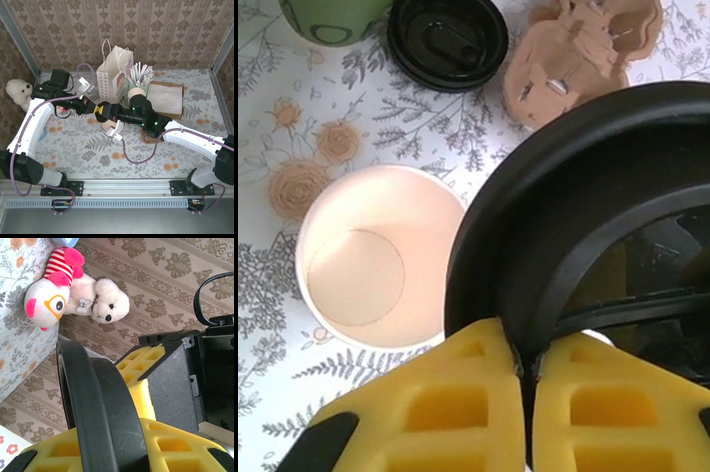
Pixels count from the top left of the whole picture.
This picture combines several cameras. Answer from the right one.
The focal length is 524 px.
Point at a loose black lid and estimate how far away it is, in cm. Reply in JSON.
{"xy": [446, 33], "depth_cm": 40.5}
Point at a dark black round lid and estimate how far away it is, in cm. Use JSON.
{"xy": [622, 161], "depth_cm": 8.5}
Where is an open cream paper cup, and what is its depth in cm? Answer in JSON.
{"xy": [381, 255], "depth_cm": 34.9}
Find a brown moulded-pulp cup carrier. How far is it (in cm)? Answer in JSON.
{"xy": [582, 33], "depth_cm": 43.2}
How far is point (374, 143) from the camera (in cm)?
37.2
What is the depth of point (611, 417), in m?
0.072
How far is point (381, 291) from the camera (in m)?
0.342
